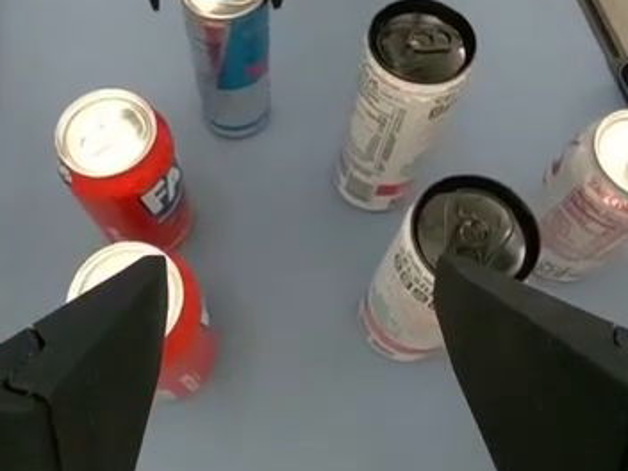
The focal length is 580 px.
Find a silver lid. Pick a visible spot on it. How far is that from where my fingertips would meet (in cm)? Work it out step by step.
Where the fingertips would meet: at (302, 279), depth ≈ 11.0 cm
Silver lid: at (106, 127), depth ≈ 30.4 cm
Ahead = object depth - fingertip depth = 30.4 - 11.0 = 19.4 cm
Right of the fingertips ≈ -8.5 cm
Down from the fingertips ≈ -4.6 cm
Straight-line distance = √(ahead² + right² + down²) = √(19.4² + (-8.5)² + (-4.6)²) = 21.7 cm
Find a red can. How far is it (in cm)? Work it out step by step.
Location: (122, 173)
Edge pixels: (69, 186), (176, 159)
Size in pixels = √((176 - 69)² + (186 - 159)²) = 110 px
Real size ≈ 5.8 cm
Distance from the camera = focal length · real size / size in pixels = 580 · 5.8 / 110 = 30.6 cm
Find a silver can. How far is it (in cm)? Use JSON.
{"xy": [625, 177], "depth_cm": 28.5}
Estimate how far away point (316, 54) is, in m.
0.478
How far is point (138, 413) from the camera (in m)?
0.087
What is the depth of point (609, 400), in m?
0.062
